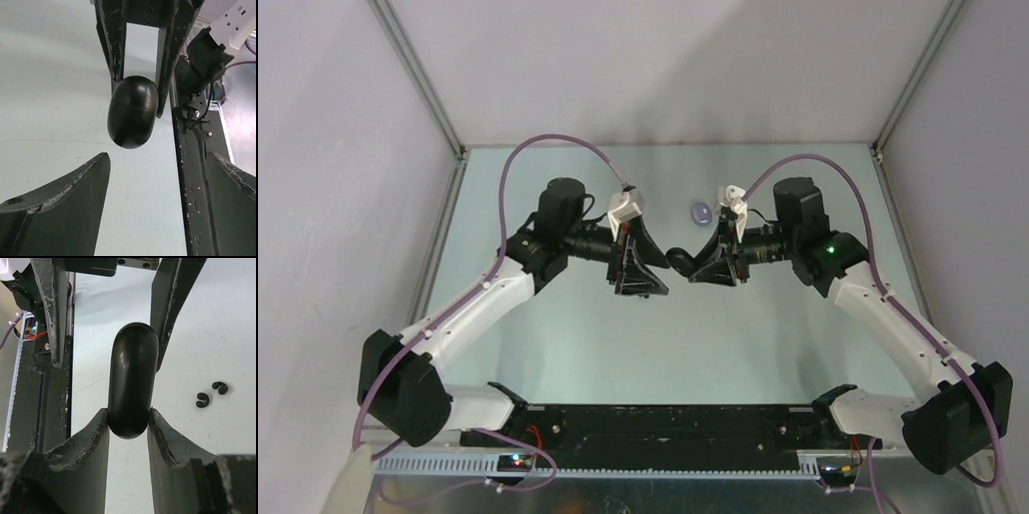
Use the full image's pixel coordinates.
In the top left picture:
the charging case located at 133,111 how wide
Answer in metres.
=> 0.024 metres
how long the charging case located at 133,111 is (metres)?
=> 0.038 metres
